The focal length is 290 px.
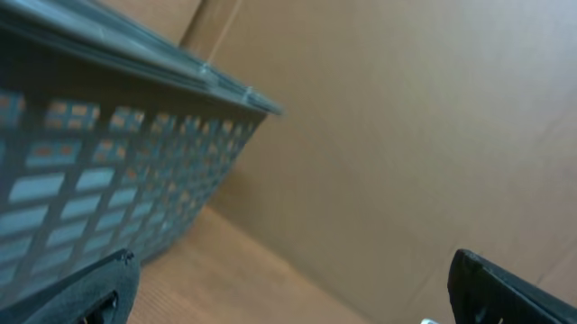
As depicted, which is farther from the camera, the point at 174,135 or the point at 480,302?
the point at 174,135

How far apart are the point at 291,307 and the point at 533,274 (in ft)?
1.408

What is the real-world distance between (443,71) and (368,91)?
5.45 inches

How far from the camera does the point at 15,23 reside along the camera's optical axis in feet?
0.304

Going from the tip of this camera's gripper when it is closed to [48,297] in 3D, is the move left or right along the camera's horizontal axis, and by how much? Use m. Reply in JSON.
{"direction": "left", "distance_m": 0.051}

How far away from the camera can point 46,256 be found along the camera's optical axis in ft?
0.625

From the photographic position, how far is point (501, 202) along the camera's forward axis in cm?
52.1

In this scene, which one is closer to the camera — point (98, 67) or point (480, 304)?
point (480, 304)

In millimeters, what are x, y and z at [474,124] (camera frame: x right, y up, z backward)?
(337, 70, -530)

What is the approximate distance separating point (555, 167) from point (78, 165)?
0.666 metres

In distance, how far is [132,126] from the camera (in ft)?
0.609

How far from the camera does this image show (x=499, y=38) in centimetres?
51.5

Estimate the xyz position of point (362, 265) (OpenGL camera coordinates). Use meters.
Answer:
(0.149, -0.209, -0.592)

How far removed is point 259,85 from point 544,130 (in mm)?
542

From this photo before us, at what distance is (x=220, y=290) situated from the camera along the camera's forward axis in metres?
0.440

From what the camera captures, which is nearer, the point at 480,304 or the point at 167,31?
the point at 480,304

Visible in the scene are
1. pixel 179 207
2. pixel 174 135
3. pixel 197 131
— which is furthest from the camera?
pixel 179 207

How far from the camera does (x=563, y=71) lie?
491 mm

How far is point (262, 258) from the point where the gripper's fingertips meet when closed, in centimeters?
52.3

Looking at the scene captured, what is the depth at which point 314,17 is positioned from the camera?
2.007ft

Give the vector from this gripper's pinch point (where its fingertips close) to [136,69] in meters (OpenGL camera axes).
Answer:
(-0.072, 0.078, -0.044)

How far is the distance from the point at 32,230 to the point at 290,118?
50.4cm

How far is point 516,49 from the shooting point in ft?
1.667

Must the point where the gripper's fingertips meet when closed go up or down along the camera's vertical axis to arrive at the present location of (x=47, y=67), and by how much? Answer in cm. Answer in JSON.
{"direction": "up", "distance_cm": 7.3}

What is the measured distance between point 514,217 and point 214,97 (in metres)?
0.558

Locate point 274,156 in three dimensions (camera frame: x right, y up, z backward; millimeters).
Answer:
(-33, 15, -641)

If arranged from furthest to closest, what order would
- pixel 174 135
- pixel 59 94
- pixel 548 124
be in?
pixel 548 124
pixel 174 135
pixel 59 94
